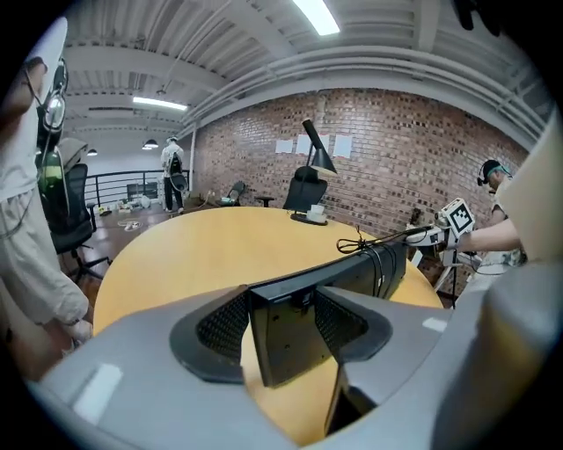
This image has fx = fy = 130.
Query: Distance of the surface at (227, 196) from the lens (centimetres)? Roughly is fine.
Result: ~281 centimetres
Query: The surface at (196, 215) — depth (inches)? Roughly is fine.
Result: ~23 inches
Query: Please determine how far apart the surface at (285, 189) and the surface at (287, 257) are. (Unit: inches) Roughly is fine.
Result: ~73 inches
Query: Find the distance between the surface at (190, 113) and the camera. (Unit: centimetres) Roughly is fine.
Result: ~273 centimetres
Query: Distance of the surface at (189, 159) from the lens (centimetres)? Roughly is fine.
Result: ~394 centimetres
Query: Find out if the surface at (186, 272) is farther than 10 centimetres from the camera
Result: yes
